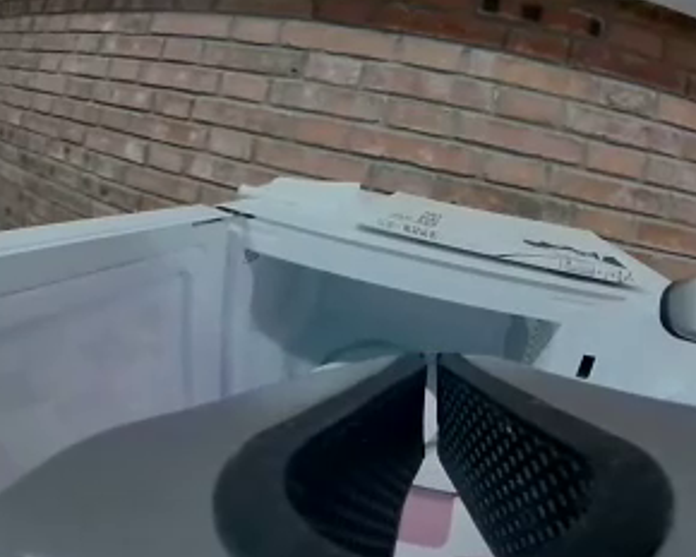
Tell me how far into the scene the spot at 382,25 sits, measured from the camera. (Unit: cm)
53.6

Is the spot at 294,418 or the microwave seen at 433,258 the nearer one? Write "absent" for anything that's not in the picture.
spot at 294,418

Compute the depth of the spot at 332,114 in camera coordinates. (Unit: cm)
61.7

